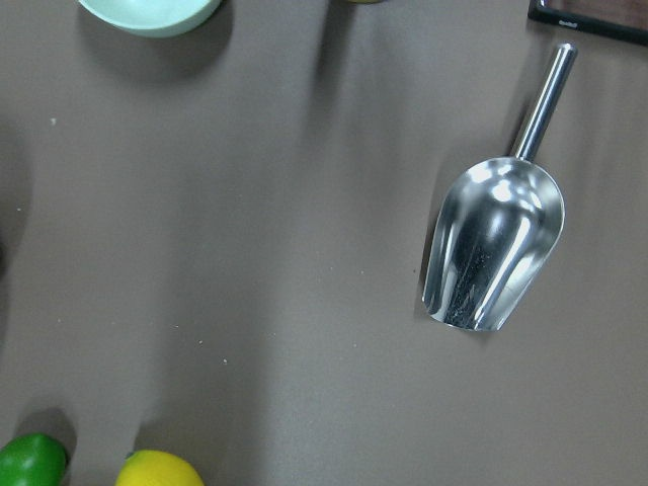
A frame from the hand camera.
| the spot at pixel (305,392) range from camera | 40 centimeters. |
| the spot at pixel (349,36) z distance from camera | 41 centimeters. |
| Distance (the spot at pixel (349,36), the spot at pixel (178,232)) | 23 centimeters. |
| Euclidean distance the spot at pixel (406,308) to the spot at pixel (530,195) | 14 centimeters. |
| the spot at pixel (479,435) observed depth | 41 centimeters. |
